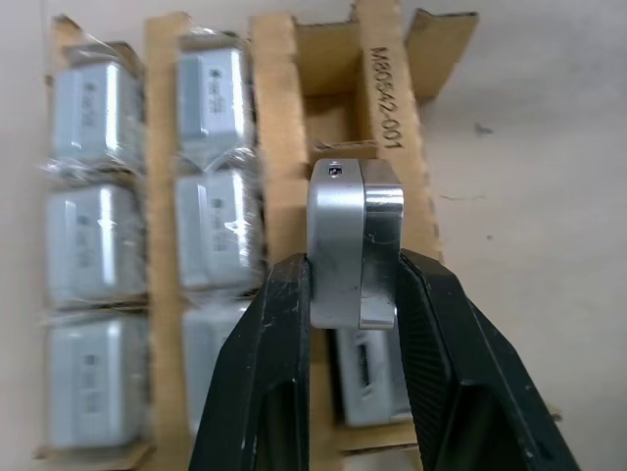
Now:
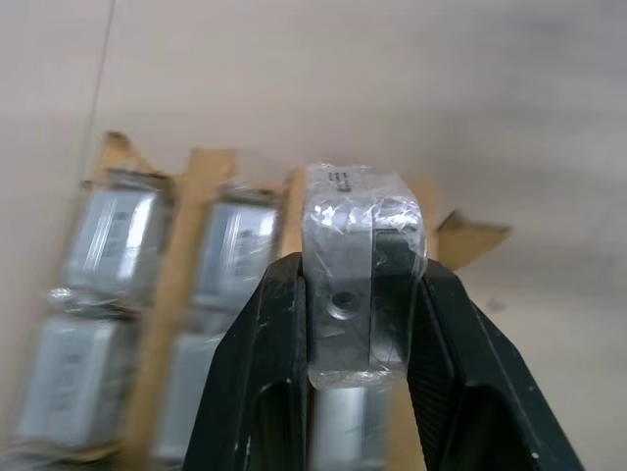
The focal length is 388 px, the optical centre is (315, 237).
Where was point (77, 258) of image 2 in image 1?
[61, 136]
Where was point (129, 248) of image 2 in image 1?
[107, 114]
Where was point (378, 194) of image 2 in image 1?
moved
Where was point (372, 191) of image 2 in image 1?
moved
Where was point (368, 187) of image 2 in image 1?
moved
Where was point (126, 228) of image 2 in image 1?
[99, 97]
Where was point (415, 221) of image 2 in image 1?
moved
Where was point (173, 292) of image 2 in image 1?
[160, 147]
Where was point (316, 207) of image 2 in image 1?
moved
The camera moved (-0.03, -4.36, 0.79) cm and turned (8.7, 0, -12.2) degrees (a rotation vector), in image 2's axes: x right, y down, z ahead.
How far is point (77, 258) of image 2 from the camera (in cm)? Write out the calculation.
Match in image 1: (61, 136)
Lens distortion: small
Without the rotation = (61, 136) rotated by (-8.7, 0, 12.2) degrees = (90, 148)
Shift in y = 148 − 258 = -110 px
Pixels from centre = 148 − 237 = -89 px
Depth = (focal length × move down − pixels from centre × move ahead) / shift = (388 × (-4.36) − (-89) × 0.79) / (-110) = (-1691.68 − (-70.31)) / (-110) = -1621.37 / (-110) = 14.7 cm
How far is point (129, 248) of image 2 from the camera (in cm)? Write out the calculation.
Match in image 1: (107, 114)
Lens distortion: small
Without the rotation = (107, 114) rotated by (-8.7, 0, 12.2) degrees = (139, 137)
Shift in y = 137 − 248 = -111 px
Pixels from centre = 137 − 237 = -100 px
Depth = (focal length × move down − pixels from centre × move ahead) / shift = (388 × (-4.36) − (-100) × 0.79) / (-111) = (-1691.68 − (-79)) / (-111) = -1612.68 / (-111) = 14.5 cm
